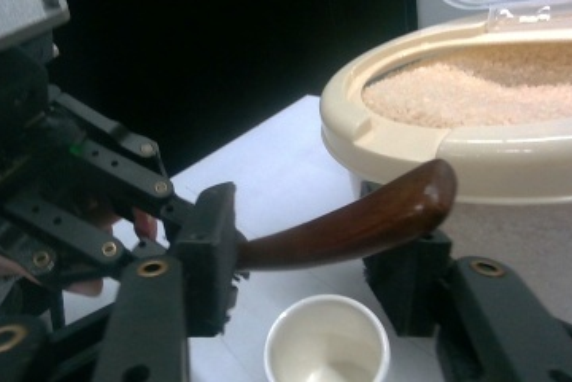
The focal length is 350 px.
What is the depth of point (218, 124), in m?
1.250
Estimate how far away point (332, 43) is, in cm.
141.2
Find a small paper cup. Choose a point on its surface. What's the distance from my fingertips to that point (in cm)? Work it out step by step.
Where the fingertips would meet: pixel (293, 210), depth ≈ 11.2 cm
Small paper cup: pixel (328, 341), depth ≈ 21.3 cm
Ahead = object depth - fingertip depth = 21.3 - 11.2 = 10.1 cm
Right of the fingertips ≈ 2.9 cm
Down from the fingertips ≈ 8.7 cm
Straight-line distance = √(ahead² + right² + down²) = √(10.1² + 2.9² + 8.7²) = 13.6 cm
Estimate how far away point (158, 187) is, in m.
0.142
